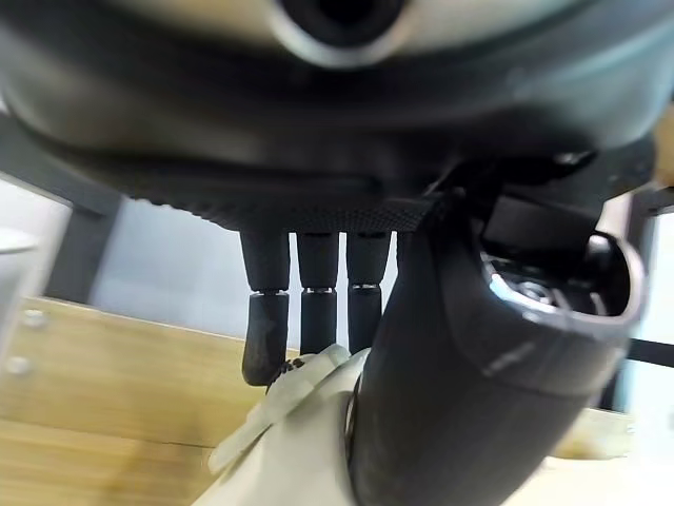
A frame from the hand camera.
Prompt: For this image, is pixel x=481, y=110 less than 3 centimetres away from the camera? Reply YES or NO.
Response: NO

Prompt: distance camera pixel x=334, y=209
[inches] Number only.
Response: 2.7

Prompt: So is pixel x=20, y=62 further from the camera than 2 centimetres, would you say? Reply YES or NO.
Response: YES

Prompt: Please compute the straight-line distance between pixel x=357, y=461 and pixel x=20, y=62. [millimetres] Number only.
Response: 96

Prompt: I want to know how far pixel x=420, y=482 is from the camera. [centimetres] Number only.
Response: 7.1

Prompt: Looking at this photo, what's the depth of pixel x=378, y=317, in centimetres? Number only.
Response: 14.1

